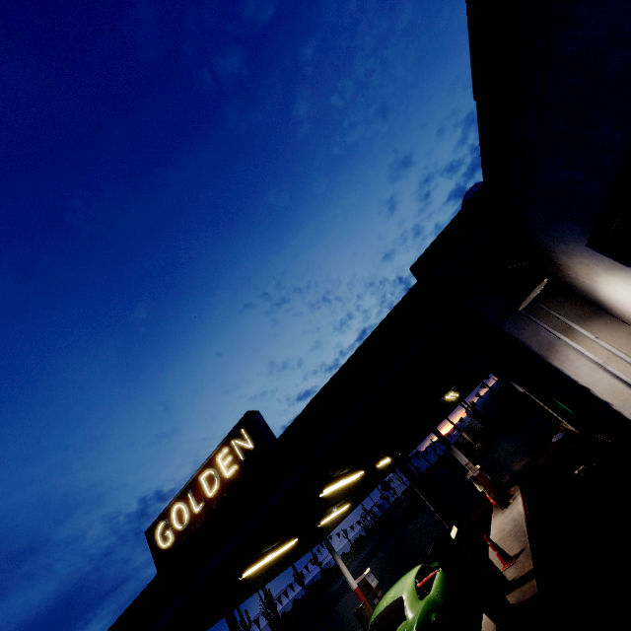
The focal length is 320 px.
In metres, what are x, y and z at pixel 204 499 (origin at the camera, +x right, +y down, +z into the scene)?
(-3.17, 5.25, 9.01)

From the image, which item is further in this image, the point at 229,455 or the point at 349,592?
the point at 349,592

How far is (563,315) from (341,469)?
7085 millimetres

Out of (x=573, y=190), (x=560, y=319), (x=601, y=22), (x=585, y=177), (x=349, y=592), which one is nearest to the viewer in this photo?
(x=601, y=22)

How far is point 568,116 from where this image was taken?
2.06 m

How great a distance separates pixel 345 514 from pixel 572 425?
12443 millimetres

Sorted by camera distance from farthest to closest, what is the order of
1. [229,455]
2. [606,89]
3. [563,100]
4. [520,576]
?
1. [229,455]
2. [520,576]
3. [563,100]
4. [606,89]

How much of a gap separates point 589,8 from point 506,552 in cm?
1029

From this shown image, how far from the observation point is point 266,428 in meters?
8.84

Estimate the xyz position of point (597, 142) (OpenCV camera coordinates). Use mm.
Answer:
(1852, -1134, 2068)

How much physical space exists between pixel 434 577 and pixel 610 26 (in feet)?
34.8

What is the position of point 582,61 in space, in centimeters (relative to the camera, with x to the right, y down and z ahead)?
(146, -139, 173)

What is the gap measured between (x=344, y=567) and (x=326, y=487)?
866 centimetres

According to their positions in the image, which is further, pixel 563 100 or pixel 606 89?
pixel 563 100

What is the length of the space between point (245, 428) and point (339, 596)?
29.6m

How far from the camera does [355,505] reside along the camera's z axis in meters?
17.8

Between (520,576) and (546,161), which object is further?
(520,576)

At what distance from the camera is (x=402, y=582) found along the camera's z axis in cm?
786

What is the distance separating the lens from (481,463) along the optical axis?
98.4 ft

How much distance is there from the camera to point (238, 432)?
8.97 metres

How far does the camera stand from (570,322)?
4.04m

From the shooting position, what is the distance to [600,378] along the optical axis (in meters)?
3.87

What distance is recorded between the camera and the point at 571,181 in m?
2.53
